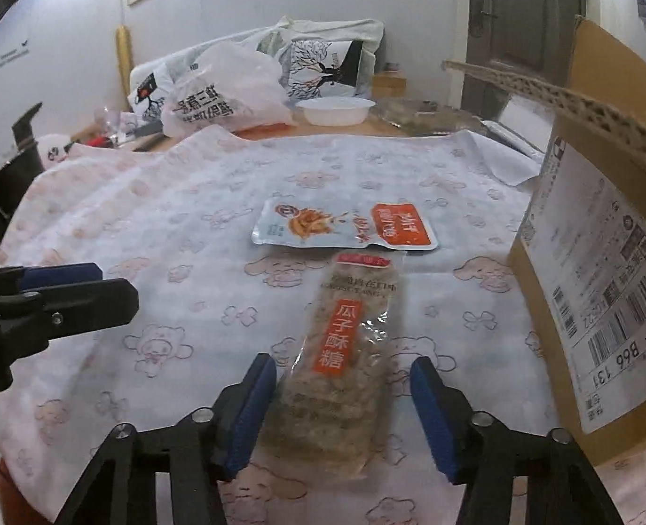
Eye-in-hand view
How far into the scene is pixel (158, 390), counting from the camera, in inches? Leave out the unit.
4.7
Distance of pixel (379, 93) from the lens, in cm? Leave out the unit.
88.7
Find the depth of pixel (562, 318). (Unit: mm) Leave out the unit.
105
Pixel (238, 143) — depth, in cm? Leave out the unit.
40.2
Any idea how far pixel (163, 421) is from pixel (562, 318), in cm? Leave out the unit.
20.1
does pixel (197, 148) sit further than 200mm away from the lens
Yes
